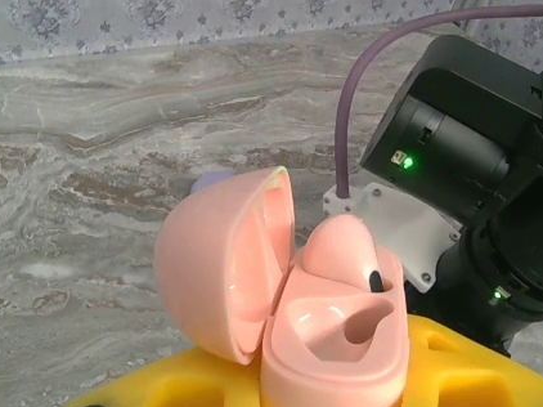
Which is closer to the camera if you compare the pale pink charging case at (328, 397) and the point at (496, 169)?
(a) the point at (496, 169)
(b) the pale pink charging case at (328, 397)
(b)
How far from the camera would you say the point at (525, 195) is?
(a) 454 millimetres
(b) 197 millimetres
(c) 299 millimetres
(d) 689 millimetres
(b)
Need depth of the point at (117, 188) from the camera.
(a) 428 millimetres
(b) 258 millimetres
(c) 710 millimetres
(a)
Order the point at (67, 367) and the point at (68, 211) by distance to the camera: which is closest?
(a) the point at (67, 367)
(b) the point at (68, 211)
(a)
What distance is the point at (135, 70) from the camera at?
(a) 189 millimetres
(b) 538 millimetres
(c) 112 millimetres
(d) 319 millimetres
(b)
Calculate the distance from the point at (67, 367) to the pale pink charging case at (328, 397).
(a) 306 millimetres
(b) 610 millimetres
(a)
How far does the camera sit from the point at (380, 340)?
(a) 22 millimetres
(b) 37 millimetres
(c) 64 millimetres
(d) 111 millimetres
(c)
